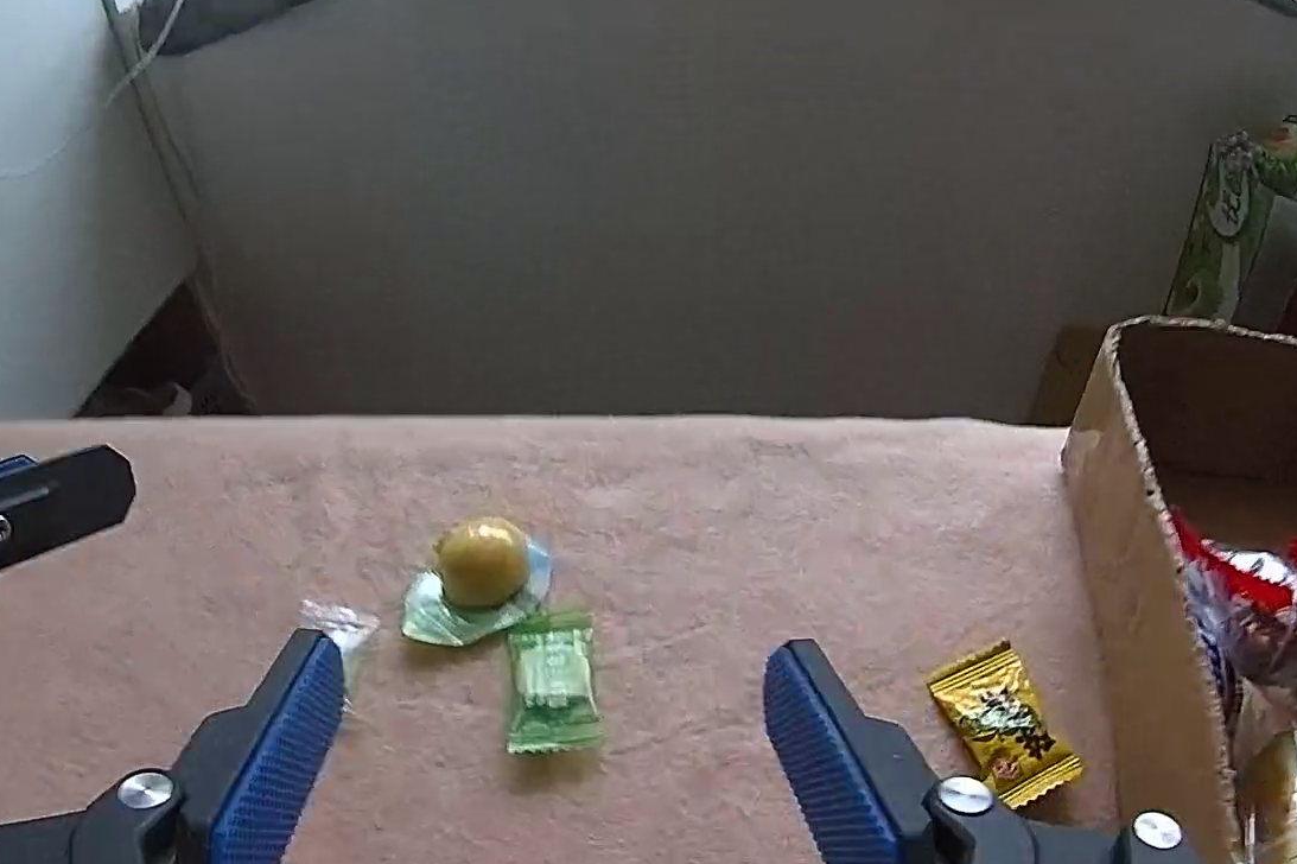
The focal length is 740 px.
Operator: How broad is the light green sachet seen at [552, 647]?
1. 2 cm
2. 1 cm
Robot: 1. 2 cm
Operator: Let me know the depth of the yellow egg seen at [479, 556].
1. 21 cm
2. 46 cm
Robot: 1. 21 cm
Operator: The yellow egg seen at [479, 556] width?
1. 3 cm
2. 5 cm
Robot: 1. 3 cm
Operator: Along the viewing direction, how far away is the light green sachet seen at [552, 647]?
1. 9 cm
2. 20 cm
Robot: 2. 20 cm
